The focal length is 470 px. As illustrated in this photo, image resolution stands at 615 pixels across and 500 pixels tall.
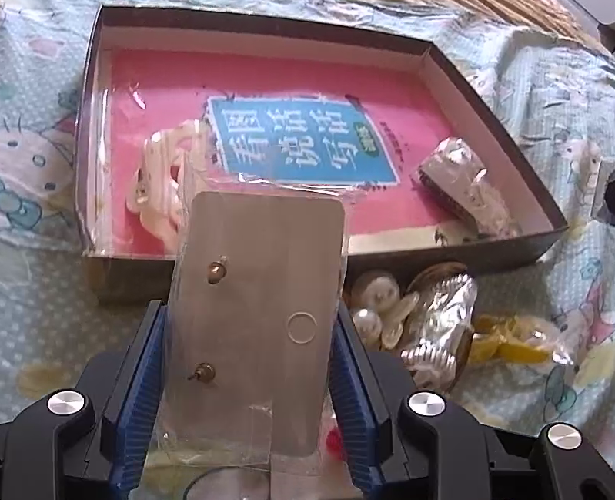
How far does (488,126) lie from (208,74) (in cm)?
22.6

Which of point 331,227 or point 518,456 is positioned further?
point 331,227

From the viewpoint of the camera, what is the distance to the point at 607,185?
19.5 centimetres

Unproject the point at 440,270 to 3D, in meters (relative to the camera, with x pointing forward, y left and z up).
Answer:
(0.246, -0.071, -0.011)

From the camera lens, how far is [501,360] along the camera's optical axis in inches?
9.98

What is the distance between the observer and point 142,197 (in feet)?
0.723

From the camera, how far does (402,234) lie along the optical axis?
29.0 centimetres

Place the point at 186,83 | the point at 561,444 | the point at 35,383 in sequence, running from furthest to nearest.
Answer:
the point at 186,83
the point at 35,383
the point at 561,444

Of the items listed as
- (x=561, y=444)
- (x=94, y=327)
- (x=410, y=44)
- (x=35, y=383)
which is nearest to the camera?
(x=561, y=444)

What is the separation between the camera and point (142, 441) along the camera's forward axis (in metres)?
0.079

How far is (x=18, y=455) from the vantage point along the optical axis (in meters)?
0.057

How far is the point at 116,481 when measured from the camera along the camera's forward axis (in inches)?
2.47

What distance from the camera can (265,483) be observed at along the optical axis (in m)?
0.179

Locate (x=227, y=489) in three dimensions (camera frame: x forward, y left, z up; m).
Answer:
(0.173, 0.029, -0.098)

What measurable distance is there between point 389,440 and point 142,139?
0.245 metres

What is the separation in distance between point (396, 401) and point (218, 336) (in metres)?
0.045

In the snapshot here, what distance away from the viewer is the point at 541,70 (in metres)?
0.545

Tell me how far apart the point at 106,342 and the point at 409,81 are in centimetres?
34.7

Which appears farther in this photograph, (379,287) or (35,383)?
(379,287)

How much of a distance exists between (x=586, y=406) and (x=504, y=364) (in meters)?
0.059

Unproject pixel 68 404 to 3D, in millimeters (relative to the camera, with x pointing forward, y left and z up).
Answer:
(71, 40, -28)

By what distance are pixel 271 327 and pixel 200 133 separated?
165 mm

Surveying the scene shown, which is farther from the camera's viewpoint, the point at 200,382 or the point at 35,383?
the point at 35,383
